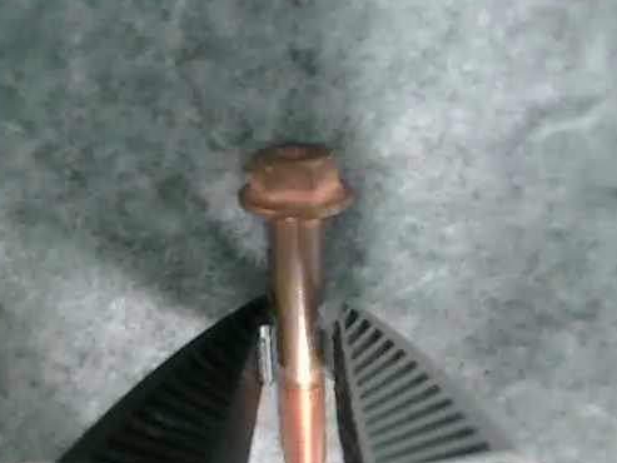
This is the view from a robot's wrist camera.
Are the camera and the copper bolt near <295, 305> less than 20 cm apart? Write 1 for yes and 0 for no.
1
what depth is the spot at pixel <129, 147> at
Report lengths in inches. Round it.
The camera is separated from the spot at pixel <129, 147> by 4 in.
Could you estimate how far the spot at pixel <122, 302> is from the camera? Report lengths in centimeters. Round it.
The estimated depth of the spot at pixel <122, 302> from the camera is 11 cm.
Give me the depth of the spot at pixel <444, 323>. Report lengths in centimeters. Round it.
The estimated depth of the spot at pixel <444, 323> from the camera is 12 cm.
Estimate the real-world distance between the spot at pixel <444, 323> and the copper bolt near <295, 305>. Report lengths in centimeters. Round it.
The vector from the spot at pixel <444, 323> to the copper bolt near <295, 305> has a length of 3 cm.
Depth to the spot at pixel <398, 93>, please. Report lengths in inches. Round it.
From where the picture was taken, the spot at pixel <398, 93> is about 4 in away.
